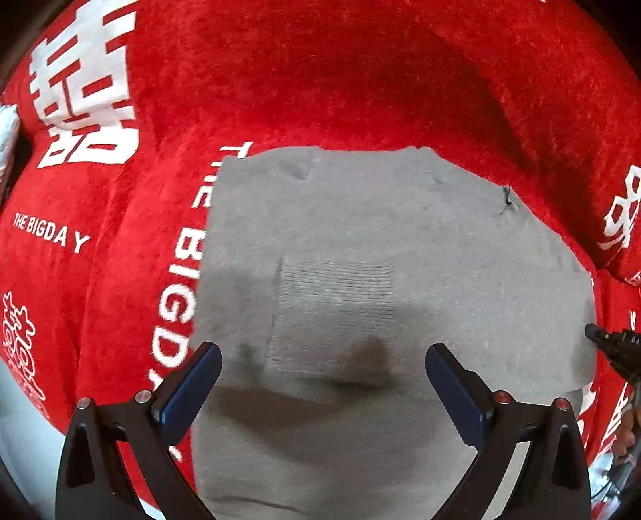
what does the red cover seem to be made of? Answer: it looks like a soft, plush velvety fabric.
Say how far the surface at (x=178, y=223) is from the red plush cover seen at (x=360, y=88). In m, please. Number only. Answer: 0.204
How far back from the lens is the red plush cover seen at (x=360, y=88) (m)? Number only. Answer: 0.177
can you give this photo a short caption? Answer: robot gripper over a folded grey knit
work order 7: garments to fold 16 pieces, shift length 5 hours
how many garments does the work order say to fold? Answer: it says to fold 16 pieces.
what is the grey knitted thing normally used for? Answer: wearing to keep warm
